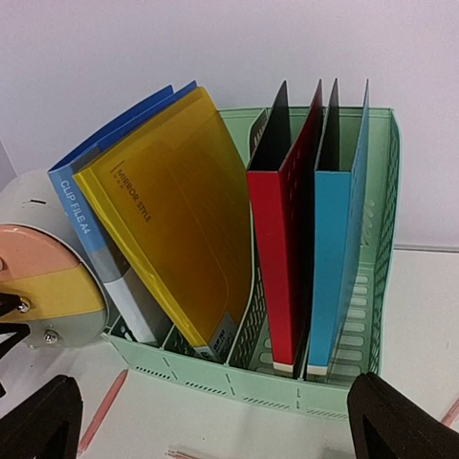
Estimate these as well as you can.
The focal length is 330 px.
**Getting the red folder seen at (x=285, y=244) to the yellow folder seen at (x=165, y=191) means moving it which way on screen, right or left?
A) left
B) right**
A

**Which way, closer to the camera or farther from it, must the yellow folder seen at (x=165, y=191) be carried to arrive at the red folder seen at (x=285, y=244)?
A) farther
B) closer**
B

